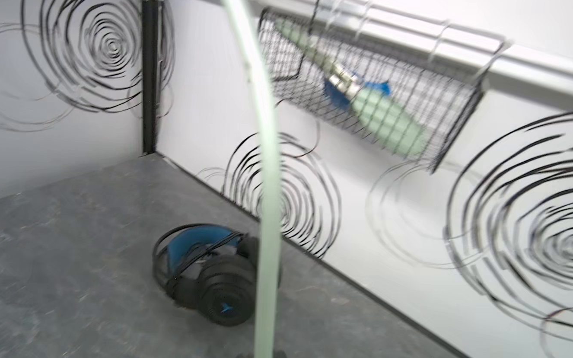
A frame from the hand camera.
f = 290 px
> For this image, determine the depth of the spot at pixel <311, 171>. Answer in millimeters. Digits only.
631
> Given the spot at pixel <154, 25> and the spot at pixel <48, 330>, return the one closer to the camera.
spot at pixel <48, 330>
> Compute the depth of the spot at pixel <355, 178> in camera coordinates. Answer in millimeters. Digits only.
586
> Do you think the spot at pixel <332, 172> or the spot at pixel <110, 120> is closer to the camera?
spot at pixel <332, 172>
